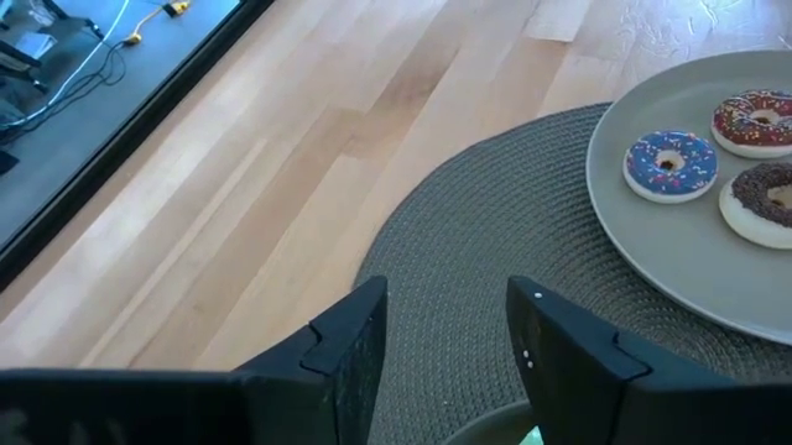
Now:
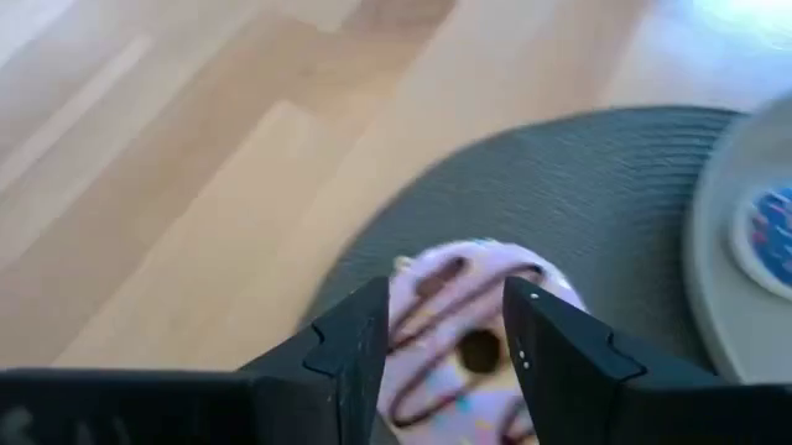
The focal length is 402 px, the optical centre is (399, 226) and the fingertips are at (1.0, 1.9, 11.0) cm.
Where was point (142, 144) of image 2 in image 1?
[266, 194]
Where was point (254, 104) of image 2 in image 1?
[325, 160]
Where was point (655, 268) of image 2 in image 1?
[573, 210]
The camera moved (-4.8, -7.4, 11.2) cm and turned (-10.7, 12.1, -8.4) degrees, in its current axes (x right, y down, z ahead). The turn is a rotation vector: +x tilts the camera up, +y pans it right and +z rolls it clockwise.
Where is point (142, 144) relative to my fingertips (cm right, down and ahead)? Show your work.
Match in image 1: (266, 194)
Lens distortion: small
Without the rotation = (266, 194) rotated by (10.7, -12.1, 8.4) degrees = (169, 80)
Shift in y = 80 - 144 = -64 px
Pixels from centre = 80 - 226 = -146 px
Depth = (focal length * move down - pixels from centre * move ahead) / shift = (402 * (-7.4) - (-146) * 11.2) / (-64) = (-2974.8 - (-1635.2)) / (-64) = -1339.6 / (-64) = 20.9 cm
Right of the camera = (x - centre x) * depth / focal length = (142 - 399) * 20.9 / 402 = -13.4 cm
Down from the camera = (y - centre y) * depth / focal length = (144 - 226) * 20.9 / 402 = -4.3 cm
From the fingertips = (right, down, depth) - fingertips = (-13.4, -4.3, 20.9) - (1.0, 1.9, 11.0) = (-14.4, -6.2, 9.9) cm
Between the fingers? no
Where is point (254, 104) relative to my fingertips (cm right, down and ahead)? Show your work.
Match in image 1: (325, 160)
Lens distortion: small
Without the rotation = (325, 160) rotated by (10.7, -12.1, 8.4) degrees = (243, 54)
Shift in y = 54 - 104 = -50 px
Pixels from centre = 54 - 226 = -172 px
Depth = (focal length * move down - pixels from centre * move ahead) / shift = (402 * (-7.4) - (-172) * 11.2) / (-50) = (-2974.8 - (-1926.4)) / (-50) = -1048.4 / (-50) = 21.0 cm
Right of the camera = (x - centre x) * depth / focal length = (254 - 399) * 21.0 / 402 = -7.6 cm
Down from the camera = (y - centre y) * depth / focal length = (104 - 226) * 21.0 / 402 = -6.4 cm
From the fingertips = (right, down, depth) - fingertips = (-7.6, -6.4, 21.0) - (1.0, 1.9, 11.0) = (-8.6, -8.3, 10.0) cm
Between the fingers? no
